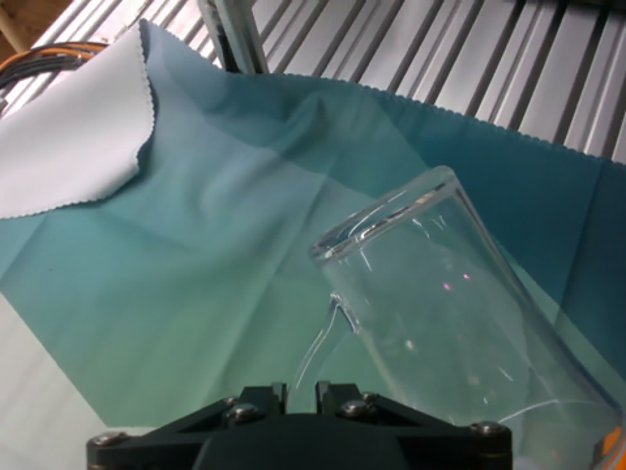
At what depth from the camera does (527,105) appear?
541mm

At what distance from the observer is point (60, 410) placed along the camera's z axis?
1.508 ft

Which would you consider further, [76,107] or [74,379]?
[76,107]

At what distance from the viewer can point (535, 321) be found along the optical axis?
419mm

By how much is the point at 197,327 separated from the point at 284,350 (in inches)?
3.00

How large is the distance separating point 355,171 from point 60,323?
0.932 ft

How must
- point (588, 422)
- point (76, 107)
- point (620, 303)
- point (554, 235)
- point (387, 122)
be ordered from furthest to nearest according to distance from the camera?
point (76, 107)
point (387, 122)
point (554, 235)
point (620, 303)
point (588, 422)

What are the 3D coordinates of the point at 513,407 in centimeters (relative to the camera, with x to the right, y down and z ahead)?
(13.2, 11.4, 39.2)

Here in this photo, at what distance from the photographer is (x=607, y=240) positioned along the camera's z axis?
46.2 cm

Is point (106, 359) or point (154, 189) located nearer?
point (106, 359)

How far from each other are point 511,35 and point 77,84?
437 mm

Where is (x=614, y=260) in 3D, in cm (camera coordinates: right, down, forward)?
(23.0, 1.9, 45.3)

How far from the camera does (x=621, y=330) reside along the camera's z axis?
0.426m

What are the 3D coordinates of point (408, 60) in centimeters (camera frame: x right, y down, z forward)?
(9.6, -17.5, 59.0)

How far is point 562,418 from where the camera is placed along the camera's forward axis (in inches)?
15.04

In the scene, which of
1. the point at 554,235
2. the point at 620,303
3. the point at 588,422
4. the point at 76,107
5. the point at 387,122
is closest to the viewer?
the point at 588,422

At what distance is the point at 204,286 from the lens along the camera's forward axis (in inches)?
19.43

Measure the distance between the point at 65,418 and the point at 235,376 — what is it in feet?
0.441

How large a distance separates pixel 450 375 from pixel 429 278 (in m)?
0.069

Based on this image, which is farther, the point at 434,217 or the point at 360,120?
the point at 360,120

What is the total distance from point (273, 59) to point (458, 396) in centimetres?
39.1

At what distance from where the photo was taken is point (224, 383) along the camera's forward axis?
44.9 cm

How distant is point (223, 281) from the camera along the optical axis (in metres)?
0.494
